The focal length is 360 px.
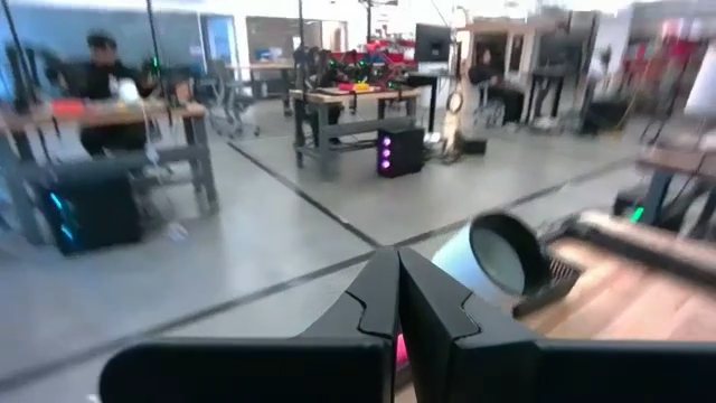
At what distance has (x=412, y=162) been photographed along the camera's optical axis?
3.866 metres

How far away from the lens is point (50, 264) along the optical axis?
7.609 feet

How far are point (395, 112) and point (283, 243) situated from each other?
226.3 centimetres

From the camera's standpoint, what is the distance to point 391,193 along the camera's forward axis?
3.472 meters

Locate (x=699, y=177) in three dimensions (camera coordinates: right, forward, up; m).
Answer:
(1.257, 1.329, 0.101)

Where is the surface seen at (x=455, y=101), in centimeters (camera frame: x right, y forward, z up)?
(118.8, 449.8, 128.4)

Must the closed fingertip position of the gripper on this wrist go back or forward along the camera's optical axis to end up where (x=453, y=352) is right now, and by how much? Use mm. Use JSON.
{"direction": "back", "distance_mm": 53}

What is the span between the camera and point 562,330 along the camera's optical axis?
1.783 feet

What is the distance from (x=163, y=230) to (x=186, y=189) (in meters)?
0.873

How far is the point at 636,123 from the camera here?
4.421m

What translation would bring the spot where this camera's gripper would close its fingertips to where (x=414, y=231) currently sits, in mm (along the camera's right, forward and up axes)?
(399, 2635, -180)

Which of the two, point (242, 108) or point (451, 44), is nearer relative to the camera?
point (451, 44)

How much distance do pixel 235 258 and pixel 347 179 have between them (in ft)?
5.648

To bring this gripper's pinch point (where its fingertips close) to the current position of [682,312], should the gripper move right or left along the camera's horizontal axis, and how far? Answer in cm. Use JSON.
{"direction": "right", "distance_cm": 51.2}

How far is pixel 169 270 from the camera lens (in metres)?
2.270

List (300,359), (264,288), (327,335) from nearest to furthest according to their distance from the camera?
1. (300,359)
2. (327,335)
3. (264,288)

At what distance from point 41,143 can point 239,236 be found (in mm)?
1436

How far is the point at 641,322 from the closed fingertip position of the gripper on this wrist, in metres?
0.642

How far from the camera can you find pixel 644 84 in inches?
167.15

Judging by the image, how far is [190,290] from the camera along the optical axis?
81.63 inches

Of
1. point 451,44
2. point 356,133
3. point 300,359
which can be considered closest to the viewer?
point 300,359

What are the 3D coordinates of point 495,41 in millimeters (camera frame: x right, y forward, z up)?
(1697, 4537, 2048)

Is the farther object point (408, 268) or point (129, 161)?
point (129, 161)

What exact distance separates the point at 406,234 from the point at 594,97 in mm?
3554

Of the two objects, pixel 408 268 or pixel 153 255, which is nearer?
pixel 408 268

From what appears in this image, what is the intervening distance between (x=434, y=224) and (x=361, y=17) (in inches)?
111.86

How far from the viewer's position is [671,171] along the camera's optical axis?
4.579 feet
